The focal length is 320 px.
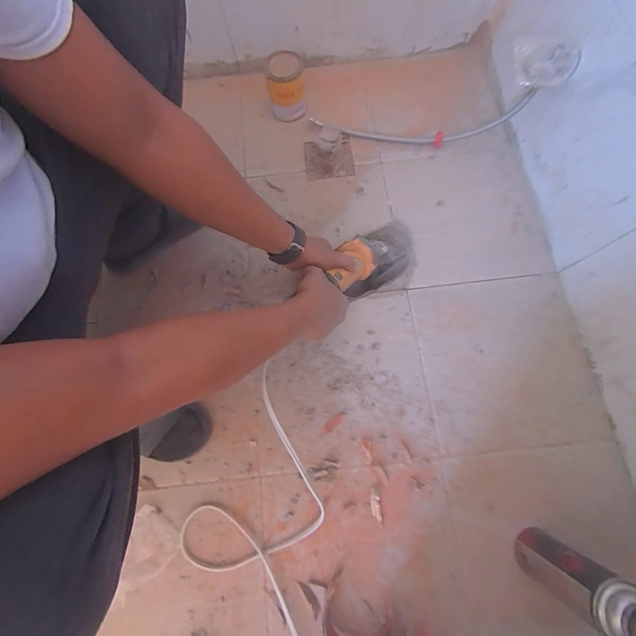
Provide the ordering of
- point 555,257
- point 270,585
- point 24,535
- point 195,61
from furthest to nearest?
1. point 195,61
2. point 555,257
3. point 270,585
4. point 24,535

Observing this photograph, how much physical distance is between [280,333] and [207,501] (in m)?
0.34

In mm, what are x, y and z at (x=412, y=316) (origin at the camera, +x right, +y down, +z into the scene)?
(177, -3, 604)

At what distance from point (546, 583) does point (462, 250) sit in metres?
0.54

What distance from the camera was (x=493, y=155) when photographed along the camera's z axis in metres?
0.69

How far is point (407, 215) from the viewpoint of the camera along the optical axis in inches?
26.14

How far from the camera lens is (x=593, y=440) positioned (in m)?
0.54

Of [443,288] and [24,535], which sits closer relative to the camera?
[24,535]

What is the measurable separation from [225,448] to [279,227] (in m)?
0.38

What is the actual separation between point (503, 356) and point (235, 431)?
1.611 ft

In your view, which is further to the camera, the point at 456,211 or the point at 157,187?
the point at 456,211

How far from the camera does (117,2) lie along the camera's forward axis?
29.1 centimetres

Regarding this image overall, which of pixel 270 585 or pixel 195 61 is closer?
pixel 270 585

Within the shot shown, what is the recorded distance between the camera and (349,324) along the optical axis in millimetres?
603

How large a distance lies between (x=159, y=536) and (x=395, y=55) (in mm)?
1113

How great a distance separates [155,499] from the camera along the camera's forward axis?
527 millimetres

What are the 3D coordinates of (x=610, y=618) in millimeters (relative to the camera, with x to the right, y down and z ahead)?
(305, 314, 346)

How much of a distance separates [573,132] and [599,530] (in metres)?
0.65

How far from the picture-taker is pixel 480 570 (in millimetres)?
505

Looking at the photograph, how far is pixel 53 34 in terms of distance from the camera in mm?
225

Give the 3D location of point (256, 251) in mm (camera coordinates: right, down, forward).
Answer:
(-126, -136, 652)

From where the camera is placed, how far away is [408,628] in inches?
18.89

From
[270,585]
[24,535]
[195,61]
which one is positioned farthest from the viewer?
[195,61]
